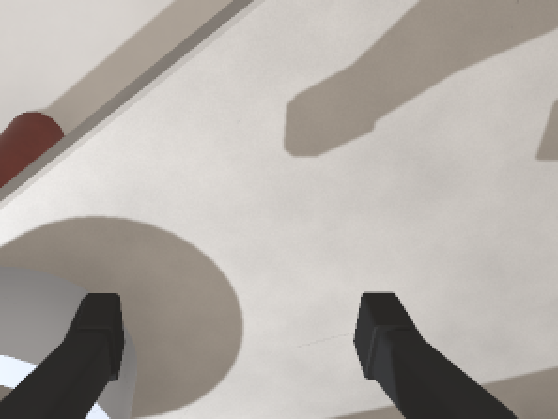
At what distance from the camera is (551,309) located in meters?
0.259

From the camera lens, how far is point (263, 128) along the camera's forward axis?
0.664 feet

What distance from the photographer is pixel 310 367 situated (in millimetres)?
265

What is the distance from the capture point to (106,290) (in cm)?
23.2

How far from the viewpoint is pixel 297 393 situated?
273mm

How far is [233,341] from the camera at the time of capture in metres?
0.253

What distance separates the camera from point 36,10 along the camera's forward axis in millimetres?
750
